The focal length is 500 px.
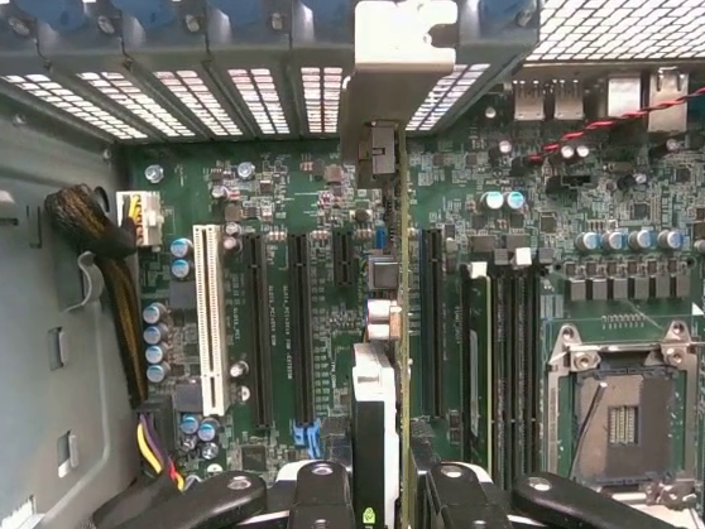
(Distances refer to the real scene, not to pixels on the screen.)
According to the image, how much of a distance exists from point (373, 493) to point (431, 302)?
12.3 cm

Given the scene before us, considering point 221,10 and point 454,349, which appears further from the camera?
point 454,349

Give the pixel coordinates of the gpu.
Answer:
(375, 389)

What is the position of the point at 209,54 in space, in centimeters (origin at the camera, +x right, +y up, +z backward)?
(-3.6, 5.2, -12.4)

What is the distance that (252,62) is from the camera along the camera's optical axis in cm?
13.1

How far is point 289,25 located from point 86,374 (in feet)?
0.500

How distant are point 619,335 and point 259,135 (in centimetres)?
19.6

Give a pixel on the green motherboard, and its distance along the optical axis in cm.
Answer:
(273, 198), 23.2 cm

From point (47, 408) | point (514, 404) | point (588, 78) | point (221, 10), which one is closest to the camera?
point (221, 10)

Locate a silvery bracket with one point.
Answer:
(403, 42)

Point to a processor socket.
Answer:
(620,409)

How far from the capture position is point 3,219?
0.482ft

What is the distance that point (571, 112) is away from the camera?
0.221 metres

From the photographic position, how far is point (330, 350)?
236mm

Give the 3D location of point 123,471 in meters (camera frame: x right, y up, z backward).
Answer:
(-0.103, -0.093, -0.217)

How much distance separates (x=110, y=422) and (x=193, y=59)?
159 mm

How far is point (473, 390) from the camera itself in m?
0.227

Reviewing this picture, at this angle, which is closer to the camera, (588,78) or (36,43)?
(36,43)

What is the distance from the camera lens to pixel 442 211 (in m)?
0.236

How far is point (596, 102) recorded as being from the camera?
0.720 feet

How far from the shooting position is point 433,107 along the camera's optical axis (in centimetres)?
18.7
